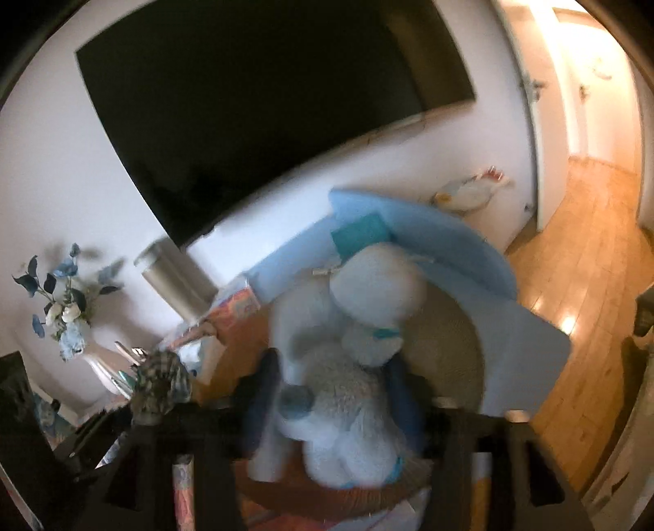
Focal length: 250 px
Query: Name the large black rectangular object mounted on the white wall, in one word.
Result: television
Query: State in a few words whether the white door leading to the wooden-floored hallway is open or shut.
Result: It is open
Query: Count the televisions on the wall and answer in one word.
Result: One
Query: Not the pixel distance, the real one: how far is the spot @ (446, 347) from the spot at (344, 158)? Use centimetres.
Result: ~53.4 cm.
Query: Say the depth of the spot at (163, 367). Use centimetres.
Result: ~12.6 cm.
